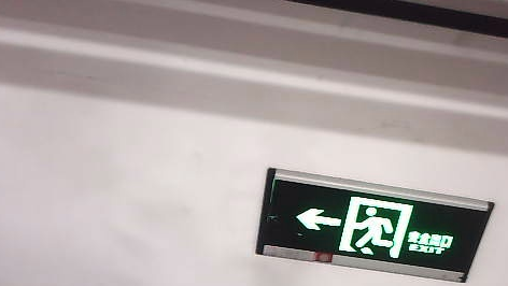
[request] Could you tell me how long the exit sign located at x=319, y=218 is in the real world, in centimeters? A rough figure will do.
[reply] 38
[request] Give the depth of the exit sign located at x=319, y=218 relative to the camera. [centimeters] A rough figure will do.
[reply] 83
